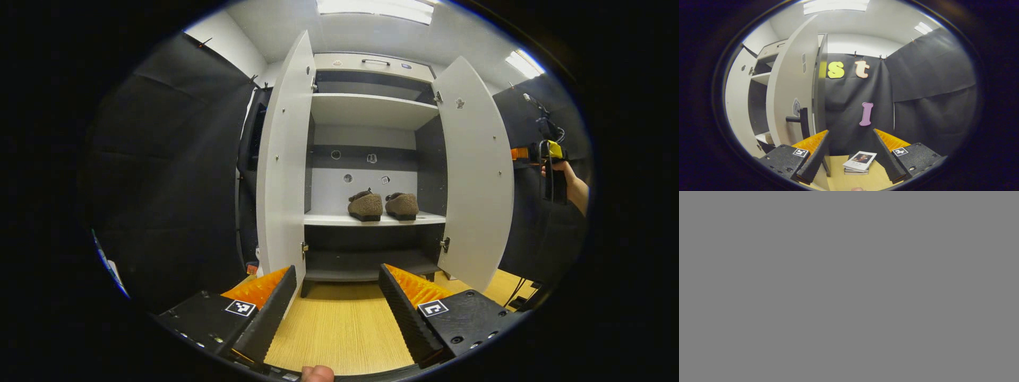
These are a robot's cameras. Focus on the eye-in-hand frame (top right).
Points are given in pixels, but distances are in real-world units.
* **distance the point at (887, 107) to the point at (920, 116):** 17.2 inches.
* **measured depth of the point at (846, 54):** 43.3 inches.
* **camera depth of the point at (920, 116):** 23.1 inches.
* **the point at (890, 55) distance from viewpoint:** 38.5 inches.
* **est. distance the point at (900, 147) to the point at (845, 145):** 38.3 inches.
